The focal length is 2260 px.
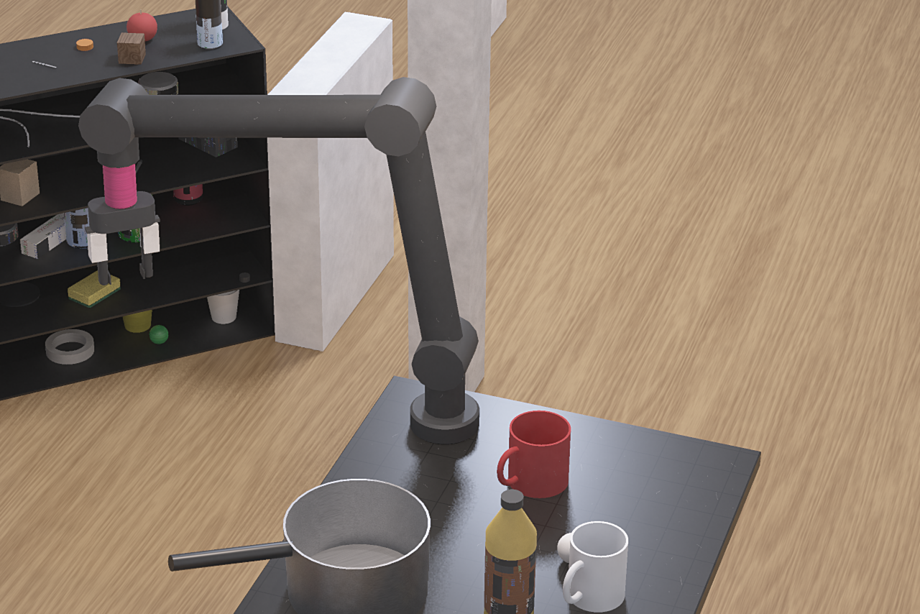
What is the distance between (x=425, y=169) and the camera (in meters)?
3.212

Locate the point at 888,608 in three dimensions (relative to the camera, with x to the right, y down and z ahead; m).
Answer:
(0.829, 0.583, 4.364)

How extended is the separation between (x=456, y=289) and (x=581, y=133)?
1.332m

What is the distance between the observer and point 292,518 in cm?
310.5

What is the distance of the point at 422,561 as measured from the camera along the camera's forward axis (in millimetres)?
3050

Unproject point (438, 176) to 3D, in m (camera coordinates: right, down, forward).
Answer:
(-0.044, -0.269, 4.658)

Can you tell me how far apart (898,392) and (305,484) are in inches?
52.66

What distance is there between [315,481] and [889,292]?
1522 mm

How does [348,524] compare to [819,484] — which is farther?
[819,484]

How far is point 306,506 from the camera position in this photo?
123.22 inches

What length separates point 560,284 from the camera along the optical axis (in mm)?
5359

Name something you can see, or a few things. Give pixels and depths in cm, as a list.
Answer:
- bottle (510, 558): 299.2 cm
- mug (537, 454): 326.5 cm

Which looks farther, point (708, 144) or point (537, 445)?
point (708, 144)

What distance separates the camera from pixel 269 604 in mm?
3097

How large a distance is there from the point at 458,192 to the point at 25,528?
1.114 meters

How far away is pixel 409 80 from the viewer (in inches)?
125.96

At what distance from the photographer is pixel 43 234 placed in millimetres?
4885

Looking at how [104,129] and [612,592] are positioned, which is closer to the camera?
[612,592]
